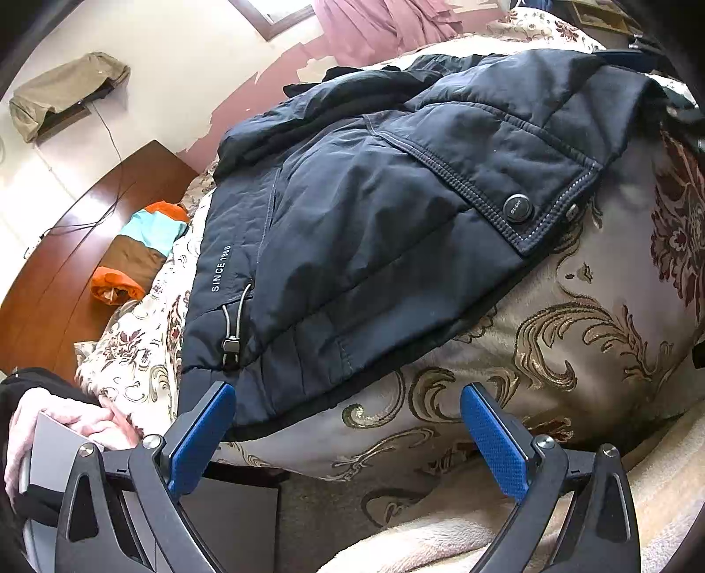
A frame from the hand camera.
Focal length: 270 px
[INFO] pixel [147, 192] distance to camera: 99.1 cm
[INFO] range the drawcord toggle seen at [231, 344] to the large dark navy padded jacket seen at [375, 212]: 10.7 cm
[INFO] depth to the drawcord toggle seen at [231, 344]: 14.6 cm
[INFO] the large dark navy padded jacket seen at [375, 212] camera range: 13.2 cm
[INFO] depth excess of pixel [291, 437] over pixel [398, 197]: 3.6 cm
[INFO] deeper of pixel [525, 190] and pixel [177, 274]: pixel [177, 274]
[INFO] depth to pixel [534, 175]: 9.5 cm
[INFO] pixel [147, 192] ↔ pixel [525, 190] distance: 148.3 cm
